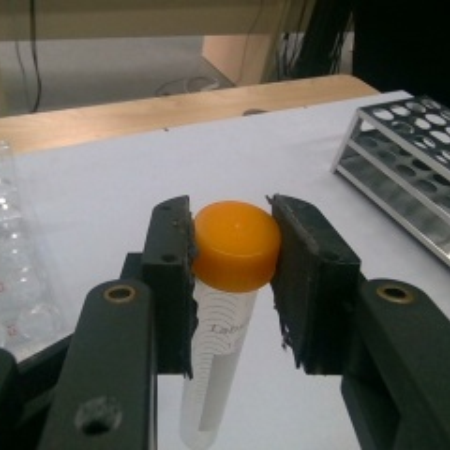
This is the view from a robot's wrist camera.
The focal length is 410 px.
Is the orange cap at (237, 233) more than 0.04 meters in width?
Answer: no
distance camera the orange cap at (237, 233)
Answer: 0.095 meters
